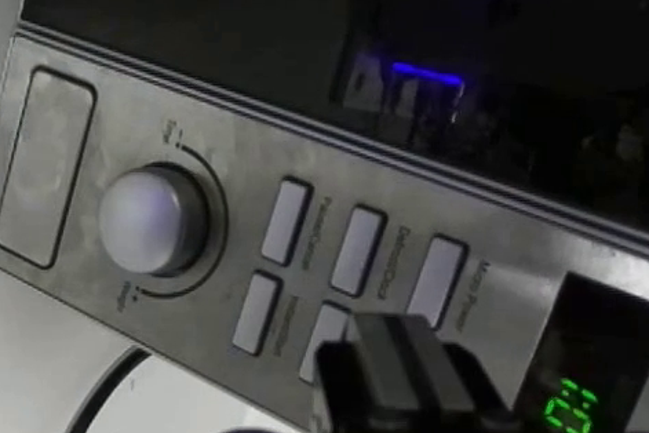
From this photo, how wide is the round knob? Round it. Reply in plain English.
A gripper closing on the round knob needs an opening of about 3 centimetres.
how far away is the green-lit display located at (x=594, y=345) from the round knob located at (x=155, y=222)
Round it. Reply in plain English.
The round knob and the green-lit display are 12 centimetres apart.
